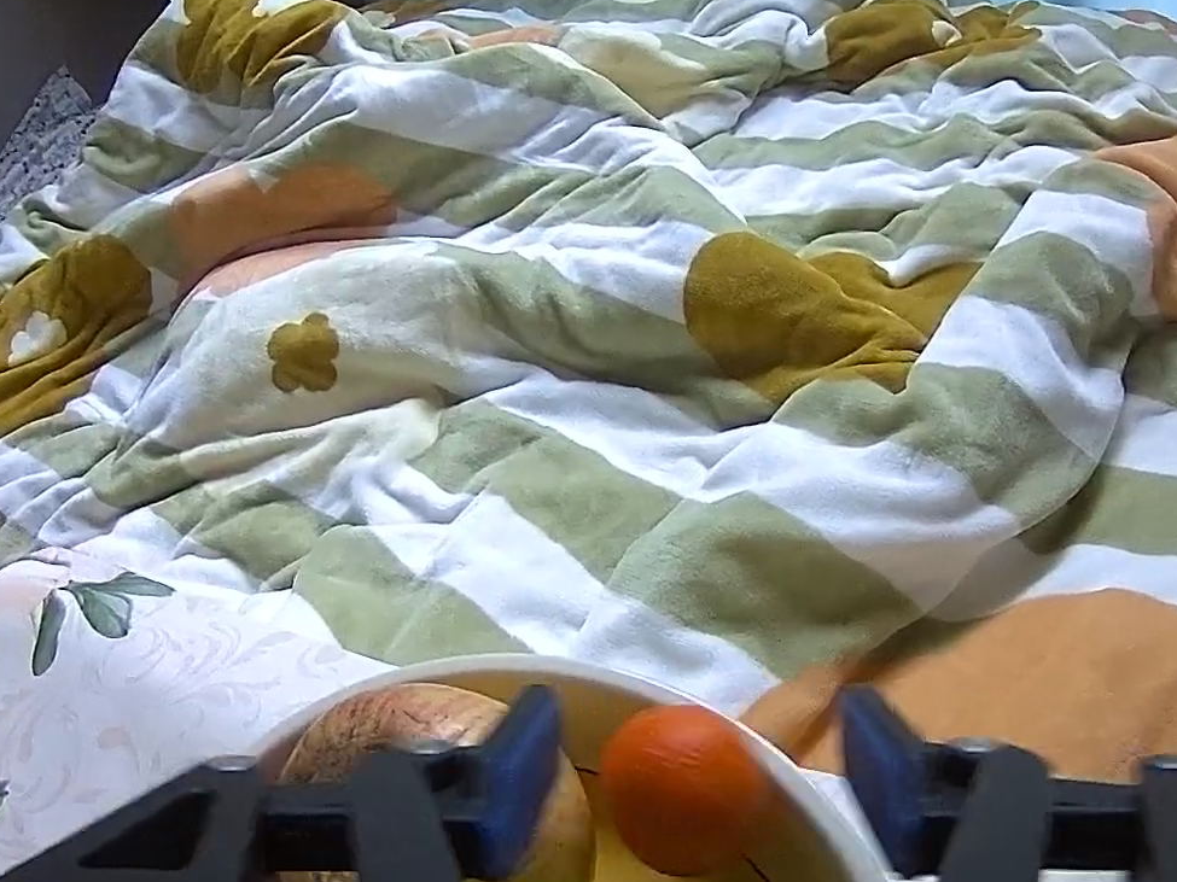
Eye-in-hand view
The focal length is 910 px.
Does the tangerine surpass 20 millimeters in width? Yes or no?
Yes.

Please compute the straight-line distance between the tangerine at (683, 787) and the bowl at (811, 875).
Approx. 34 millimeters.

